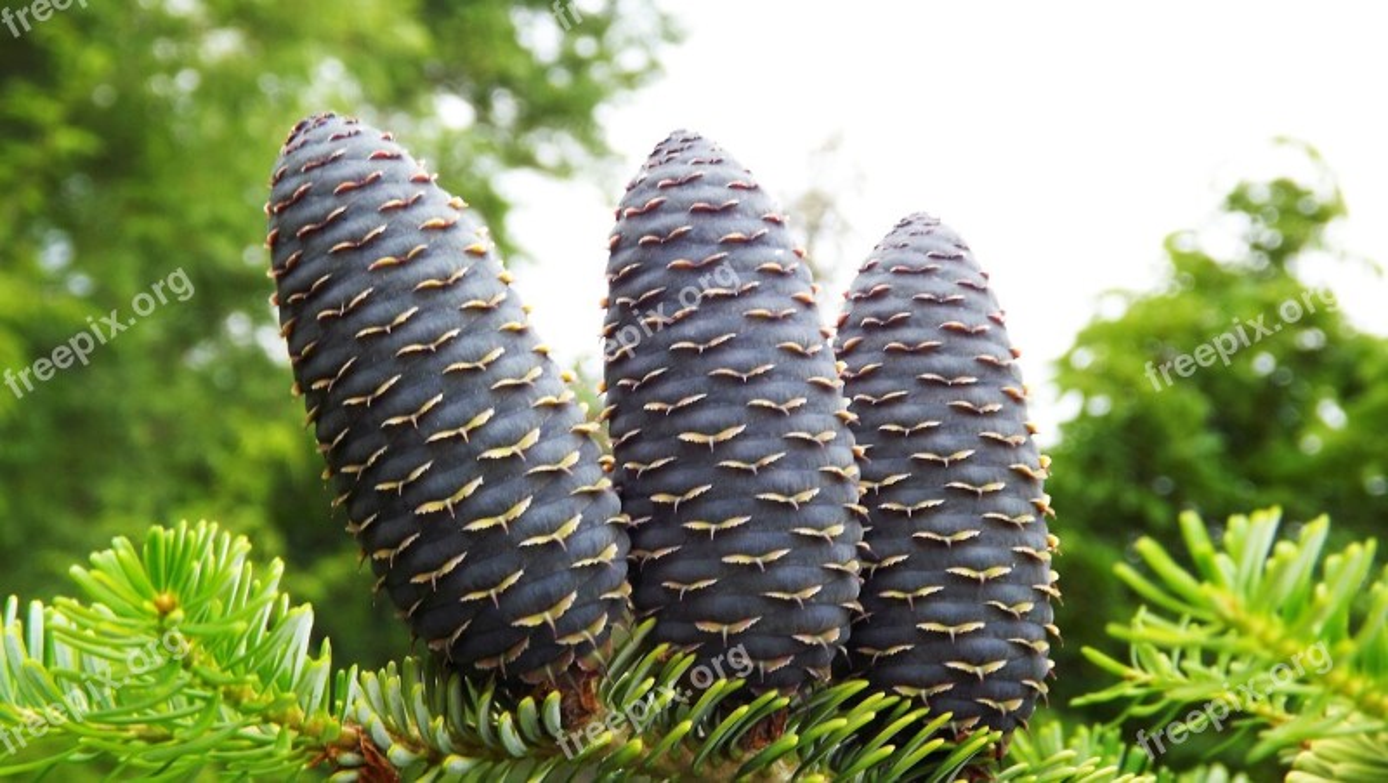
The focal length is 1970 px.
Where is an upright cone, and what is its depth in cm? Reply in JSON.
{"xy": [438, 412], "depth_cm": 20.2}
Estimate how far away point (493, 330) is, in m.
0.206
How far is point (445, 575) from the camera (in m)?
0.203
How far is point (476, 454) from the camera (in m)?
0.202
